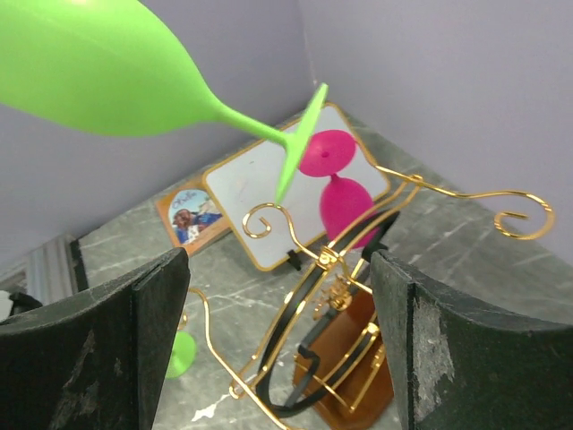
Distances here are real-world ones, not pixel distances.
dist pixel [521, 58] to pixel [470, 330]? 49.4 centimetres
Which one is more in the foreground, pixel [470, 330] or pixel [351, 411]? pixel [470, 330]
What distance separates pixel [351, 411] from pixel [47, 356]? 48.7 centimetres
